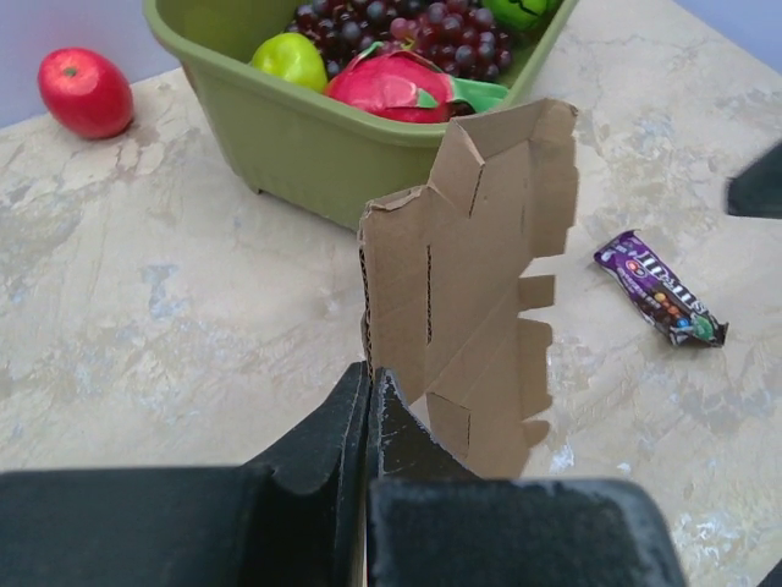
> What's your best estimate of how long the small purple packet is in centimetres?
11.9
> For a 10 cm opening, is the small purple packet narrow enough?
yes
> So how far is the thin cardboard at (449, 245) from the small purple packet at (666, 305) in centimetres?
30.7
